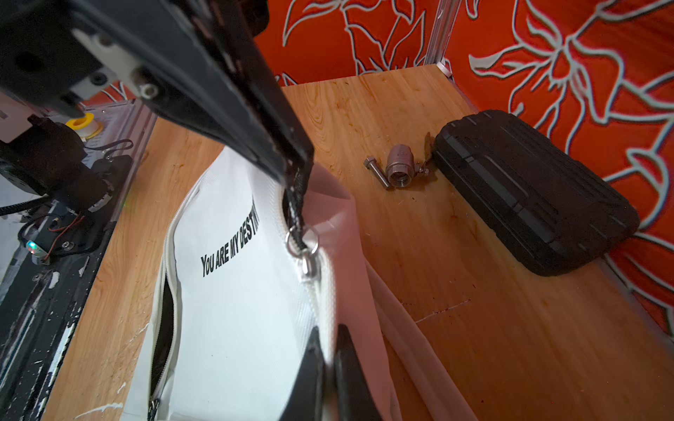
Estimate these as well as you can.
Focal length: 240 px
[request] Find the true width of the black ribbed case near 529,190. In centimetres, please.
[reply] 15.0 cm
[request] what depth is the metal valve near 399,167 at
In centimetres, please.
[reply] 38.0 cm
